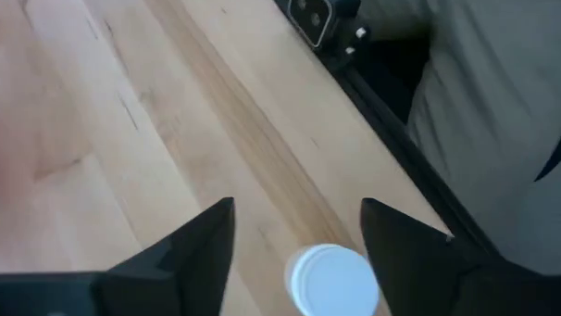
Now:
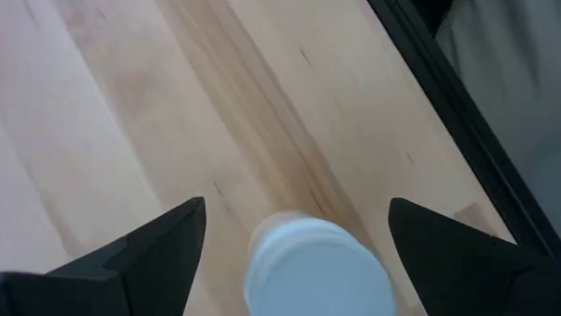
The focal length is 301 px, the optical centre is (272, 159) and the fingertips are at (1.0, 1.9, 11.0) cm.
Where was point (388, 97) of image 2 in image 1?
[373, 166]
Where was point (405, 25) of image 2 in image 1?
[378, 115]
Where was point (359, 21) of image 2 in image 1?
[346, 113]
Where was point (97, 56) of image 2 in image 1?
[176, 146]
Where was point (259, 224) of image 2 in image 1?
[291, 256]
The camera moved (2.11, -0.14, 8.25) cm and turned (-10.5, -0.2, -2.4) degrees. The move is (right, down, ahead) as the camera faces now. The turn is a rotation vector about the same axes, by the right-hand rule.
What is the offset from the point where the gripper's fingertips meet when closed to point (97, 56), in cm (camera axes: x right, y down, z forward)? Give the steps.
Match in image 1: (176, 146)
Lens distortion: small
Without the rotation = (176, 146) rotated by (10.5, 0.2, 2.4) degrees = (176, 86)
Shift in x = 176 − 97 = 79 px
Pixels from centre = 176 − 272 = -96 px
Depth = (focal length × move right − pixels from centre × move ahead) ÷ shift = (301 × 2.11 − (-96) × 8.25) ÷ 79 = (635.11 − (-792)) ÷ 79 = 1427.11 ÷ 79 = 18.1 cm
Right of the camera = (x − centre x) × depth ÷ focal length = (97 − 272) × 18.1 ÷ 301 = -10.5 cm
Down from the camera = (y − centre y) × depth ÷ focal length = (56 − 159) × 18.1 ÷ 301 = -6.2 cm
From the fingertips = (right, down, depth) − fingertips = (-10.5, -6.2, 18.1) − (1.0, 1.9, 11.0) = (-11.5, -8.1, 7.1) cm
Would the fingertips close on that exact spot? no
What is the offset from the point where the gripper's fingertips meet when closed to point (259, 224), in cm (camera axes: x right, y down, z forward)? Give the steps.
Match in image 1: (291, 256)
Lens distortion: small
Without the rotation = (291, 256) rotated by (10.5, 0.2, 2.4) degrees = (288, 199)
Shift in x = 288 − 259 = 29 px
Pixels from centre = 288 − 272 = 16 px
Depth = (focal length × move right − pixels from centre × move ahead) ÷ shift = (301 × 2.11 − 16 × 8.25) ÷ 29 = (635.11 − 132) ÷ 29 = 503.11 ÷ 29 = 17.3 cm
Right of the camera = (x − centre x) × depth ÷ focal length = (259 − 272) × 17.3 ÷ 301 = -0.7 cm
Down from the camera = (y − centre y) × depth ÷ focal length = (224 − 159) × 17.3 ÷ 301 = 3.7 cm
From the fingertips = (right, down, depth) − fingertips = (-0.7, 3.7, 17.3) − (1.0, 1.9, 11.0) = (-1.7, 1.8, 6.3) cm
Would the fingertips close on that exact spot? no
